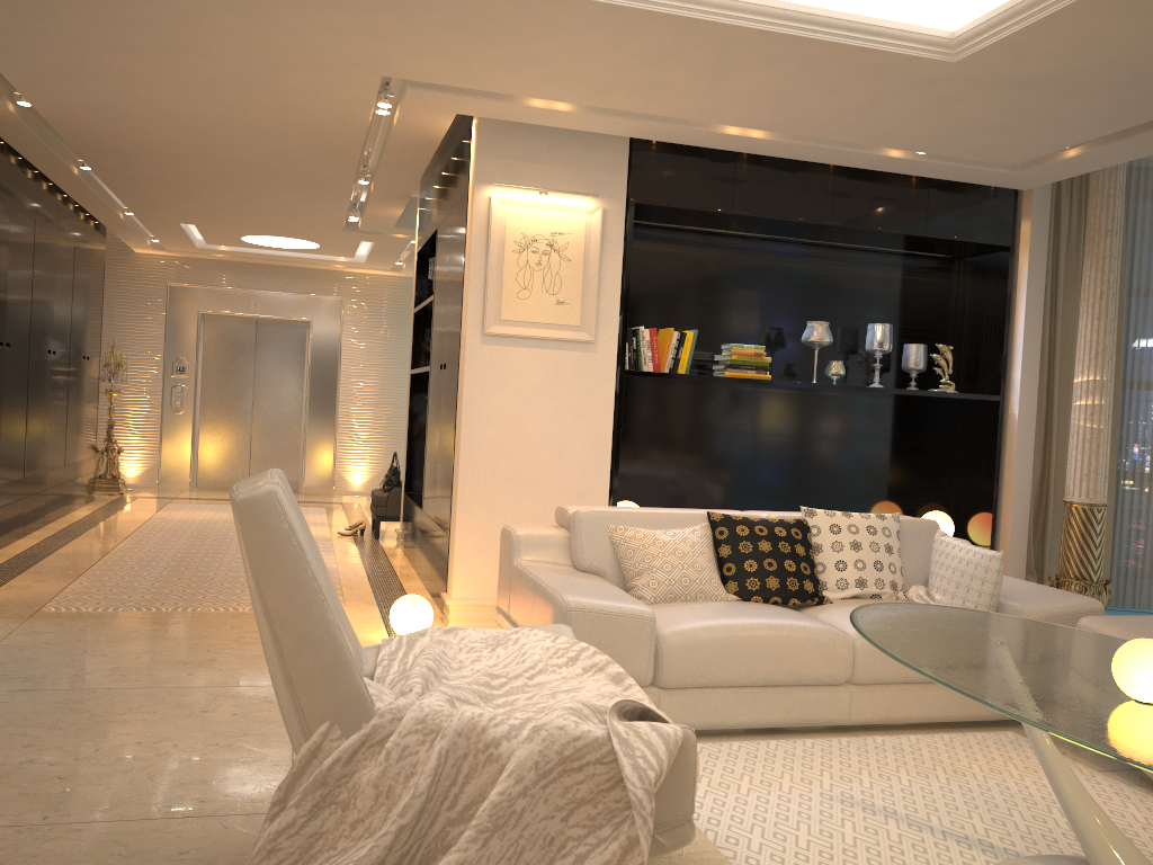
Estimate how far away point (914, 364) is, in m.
6.288
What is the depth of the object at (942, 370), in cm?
613.6
